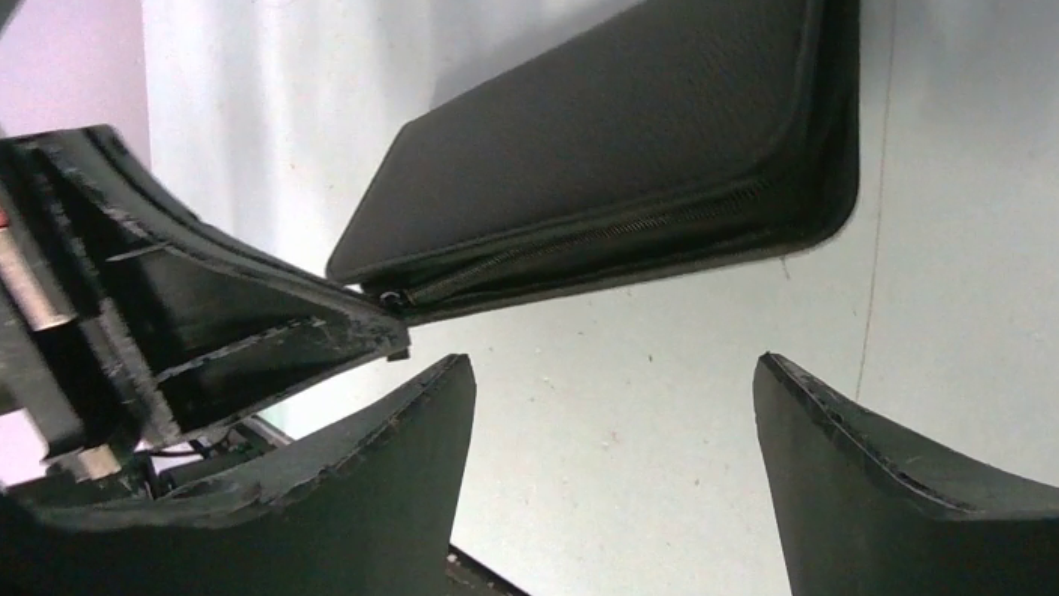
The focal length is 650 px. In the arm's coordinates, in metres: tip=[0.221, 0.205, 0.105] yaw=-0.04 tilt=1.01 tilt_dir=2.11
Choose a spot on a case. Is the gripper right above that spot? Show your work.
Case: pixel (649, 157)
Spot straight below the gripper: (795, 325)
Offset right in the image ≈ -0.010 m
Offset up in the image ≈ 0.052 m
Image right, in the arm's axes = (cos(yaw), sin(yaw)) = (cos(-0.04), sin(-0.04)) = (0.999, -0.040)
Image up, in the arm's axes = (-sin(yaw), cos(yaw)) = (0.040, 0.999)
Move = offset right × image right + offset up × image up = -0.010 × (0.999, -0.040) + 0.052 × (0.040, 0.999) = (-0.008, 0.052) m
Target = tip + move = (0.221, 0.205) + (-0.008, 0.052) = (0.213, 0.257) m
Distance to move = √((-0.008)² + 0.052²) = 0.053 m
Lined up (within 0.02 m)? 0.053 ≥ 0.02, so no
